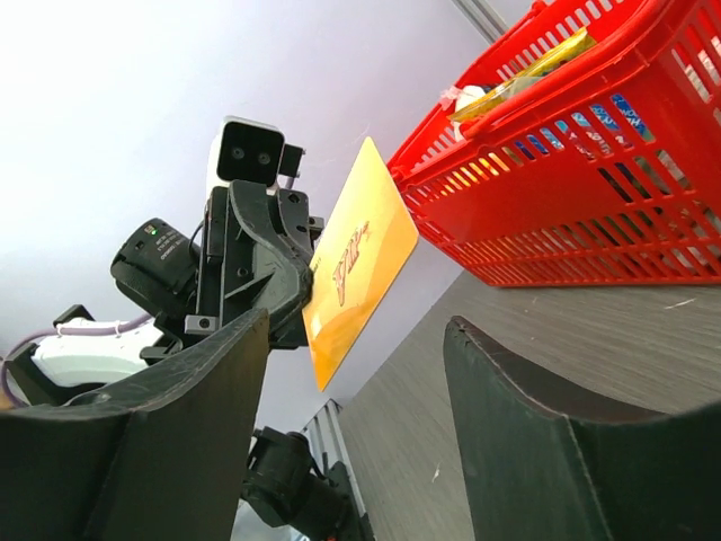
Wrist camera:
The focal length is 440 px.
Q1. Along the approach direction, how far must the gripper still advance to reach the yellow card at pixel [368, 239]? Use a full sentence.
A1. Along where the gripper points, the separation between its tips and the yellow card at pixel [368, 239] is 2.0 cm.

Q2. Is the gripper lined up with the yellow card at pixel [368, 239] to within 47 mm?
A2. Yes

